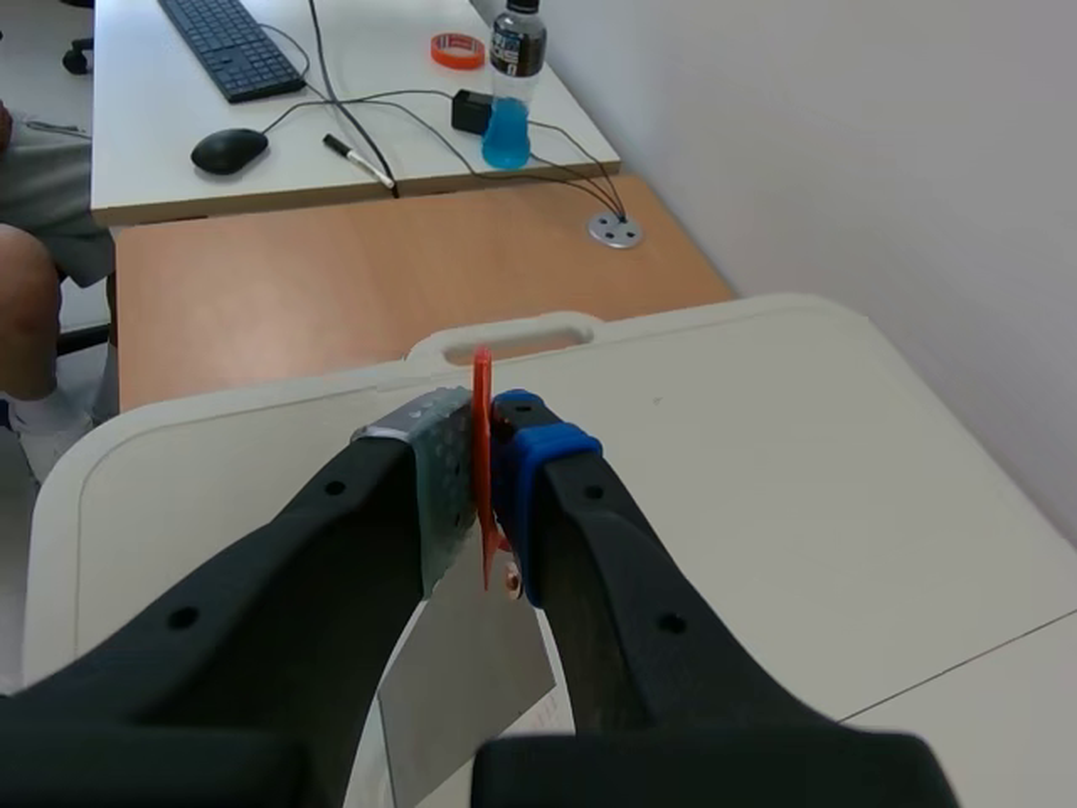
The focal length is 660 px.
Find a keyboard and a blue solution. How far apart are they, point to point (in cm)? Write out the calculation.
Keyboard: pixel (248, 68), depth ≈ 96.0 cm
Blue solution: pixel (507, 143), depth ≈ 91.2 cm
Difference in the image plane ≈ 40.9 cm
Depth difference = 96.0 - 91.2 = 4.8 cm
Distance = sqrt(difference in the image plane^2 + depth difference^2) = sqrt(40.9^2 + 4.8^2) = 41.2 cm
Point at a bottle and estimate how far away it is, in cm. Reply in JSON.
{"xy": [517, 46], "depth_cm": 79.5}
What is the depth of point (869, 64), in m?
0.59
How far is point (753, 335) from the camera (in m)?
0.47
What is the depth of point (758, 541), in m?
0.37
